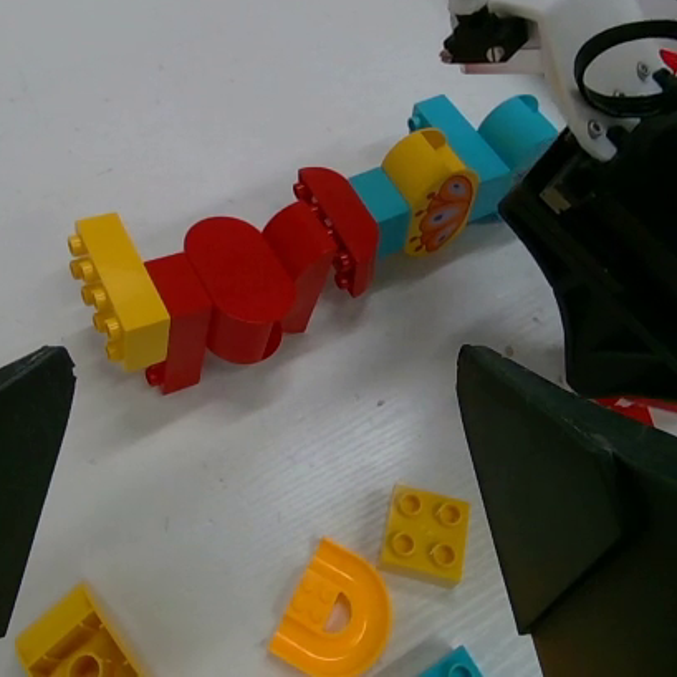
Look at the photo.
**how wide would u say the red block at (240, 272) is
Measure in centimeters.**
3.6cm

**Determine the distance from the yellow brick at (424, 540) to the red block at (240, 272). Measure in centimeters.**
13.3cm

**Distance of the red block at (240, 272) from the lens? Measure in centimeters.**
28.1cm

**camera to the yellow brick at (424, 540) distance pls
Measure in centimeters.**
25.5cm

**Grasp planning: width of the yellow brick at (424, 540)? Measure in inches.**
1.2in

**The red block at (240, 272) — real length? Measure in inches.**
2.6in

